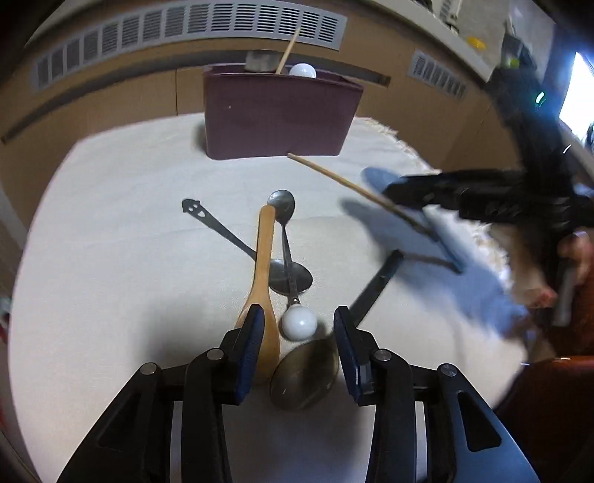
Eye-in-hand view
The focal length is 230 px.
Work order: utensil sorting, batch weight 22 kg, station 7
Less than 8 centimeters between the lens and the wooden spoon at 263,282? Reply YES or NO.
=> NO
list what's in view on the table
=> There are metal spoons, a wooden utensil, a white ball, a long thin wooden stick and a dark purplish container holding a few items.
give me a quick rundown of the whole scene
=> A table with a white covering has several utensils lying on it and a dark purplish container at the far side. The gripper's black fingers are at the bottom of the view, and another dark device reaches in from the right with a hand near it. Wood-toned panels and vents are visible in the background.
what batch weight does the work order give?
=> The work order gives a batch weight of 22 kg.
Estimate how far from the lens the loose chopstick at 349,183 is. Report lengths in cm. Round it. Tell me briefly.
=> That's 25 centimeters.
Tell me the distance between the camera and the dark handle at 377,284. Report lengths in cm. Round it. Tell me briefly.
=> 17 centimeters, roughly.
The maroon bin at 278,115 is it farther from camera than the white ball at 299,322? Reply YES or NO.
=> YES
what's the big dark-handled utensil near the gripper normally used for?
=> It's a large spoon, normally used for stirring or serving food.
